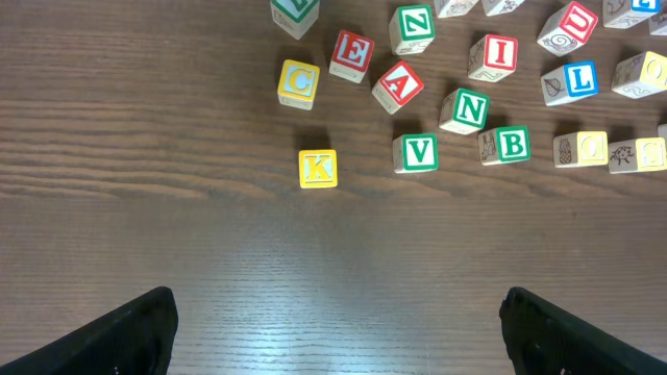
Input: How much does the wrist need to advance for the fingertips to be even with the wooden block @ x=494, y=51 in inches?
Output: ~9.7 inches
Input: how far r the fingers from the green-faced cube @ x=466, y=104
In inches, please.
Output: ~9.7 inches
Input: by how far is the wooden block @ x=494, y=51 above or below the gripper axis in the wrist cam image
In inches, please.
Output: Up 2.0 inches
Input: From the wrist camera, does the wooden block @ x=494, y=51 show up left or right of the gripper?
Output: Right
